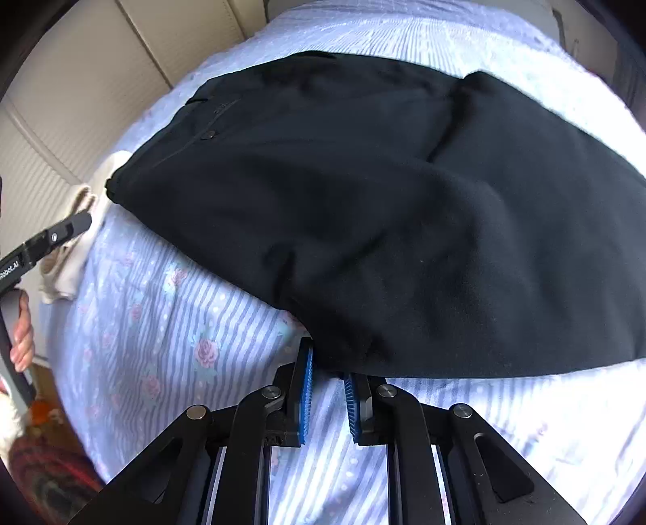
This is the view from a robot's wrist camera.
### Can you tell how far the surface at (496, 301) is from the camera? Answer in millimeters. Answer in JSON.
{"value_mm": 96}

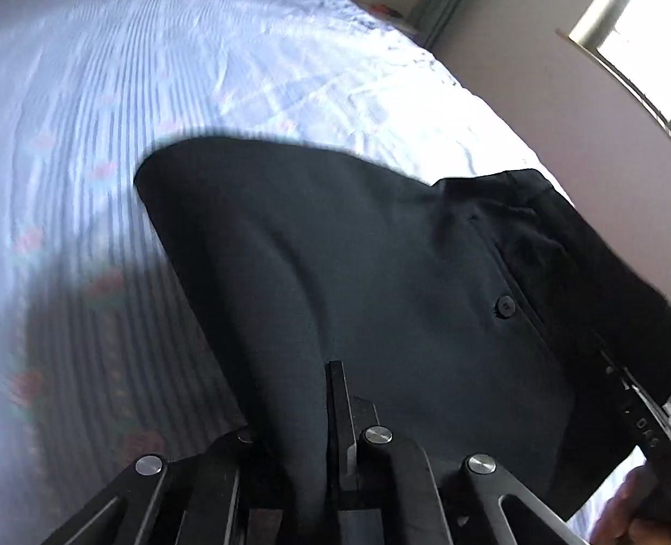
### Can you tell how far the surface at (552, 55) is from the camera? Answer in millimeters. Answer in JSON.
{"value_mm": 1024}

